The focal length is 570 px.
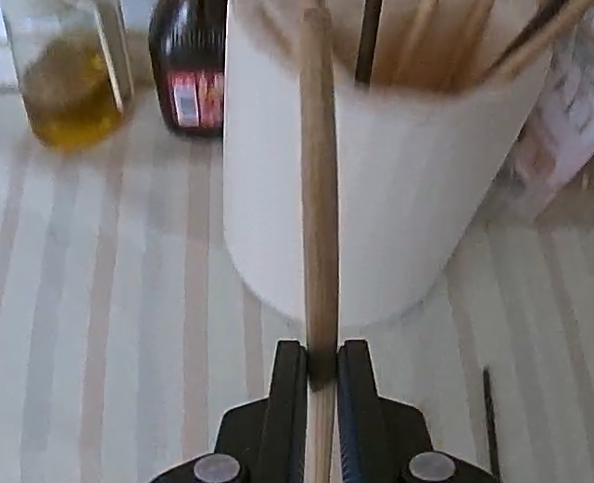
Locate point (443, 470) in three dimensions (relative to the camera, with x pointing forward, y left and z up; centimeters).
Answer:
(7.7, -2.1, -3.5)

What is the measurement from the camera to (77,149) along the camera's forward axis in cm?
38.8

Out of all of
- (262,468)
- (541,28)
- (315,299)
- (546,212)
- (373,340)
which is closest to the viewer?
(262,468)

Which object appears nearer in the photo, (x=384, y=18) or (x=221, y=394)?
(x=384, y=18)

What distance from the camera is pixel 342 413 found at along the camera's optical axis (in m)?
0.100

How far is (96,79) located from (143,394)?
0.208 metres

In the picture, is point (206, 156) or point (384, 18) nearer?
point (384, 18)

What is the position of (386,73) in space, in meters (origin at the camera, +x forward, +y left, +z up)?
(0.229, -0.038, 0.072)

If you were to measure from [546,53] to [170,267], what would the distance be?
0.258 m

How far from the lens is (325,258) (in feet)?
0.357

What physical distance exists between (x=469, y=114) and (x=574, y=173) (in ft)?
0.571

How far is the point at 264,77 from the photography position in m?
0.197

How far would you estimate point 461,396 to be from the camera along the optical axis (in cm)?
33.5

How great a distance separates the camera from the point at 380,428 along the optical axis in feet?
0.291

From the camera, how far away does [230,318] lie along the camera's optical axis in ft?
1.132

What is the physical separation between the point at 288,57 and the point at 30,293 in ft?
0.807

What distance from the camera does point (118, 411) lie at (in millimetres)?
309

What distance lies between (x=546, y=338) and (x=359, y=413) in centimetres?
31.4

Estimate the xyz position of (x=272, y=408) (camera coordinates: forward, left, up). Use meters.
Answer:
(0.094, 0.004, -0.029)

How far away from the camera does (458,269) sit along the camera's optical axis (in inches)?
14.83

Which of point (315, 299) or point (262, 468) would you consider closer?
point (262, 468)

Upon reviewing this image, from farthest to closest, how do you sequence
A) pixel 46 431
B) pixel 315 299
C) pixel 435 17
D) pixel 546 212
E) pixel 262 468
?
1. pixel 546 212
2. pixel 46 431
3. pixel 435 17
4. pixel 315 299
5. pixel 262 468

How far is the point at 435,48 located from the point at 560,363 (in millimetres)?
242
